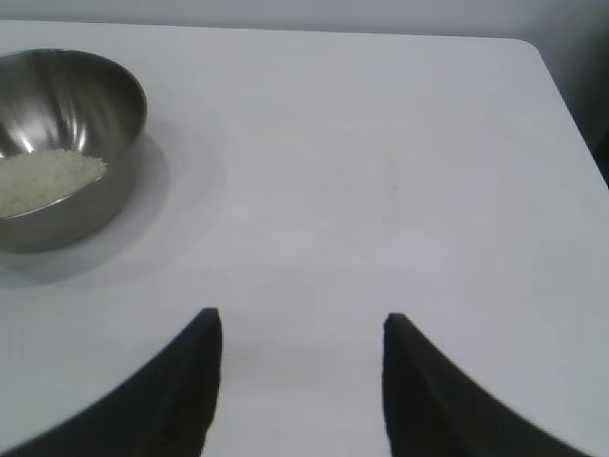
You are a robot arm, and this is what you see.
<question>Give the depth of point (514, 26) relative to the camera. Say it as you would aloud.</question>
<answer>Sixty-seven centimetres</answer>
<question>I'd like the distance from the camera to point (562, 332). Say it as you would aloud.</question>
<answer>Thirty-seven centimetres</answer>
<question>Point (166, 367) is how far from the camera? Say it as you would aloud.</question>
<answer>Nine centimetres</answer>
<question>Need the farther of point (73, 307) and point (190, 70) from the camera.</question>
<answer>Point (190, 70)</answer>
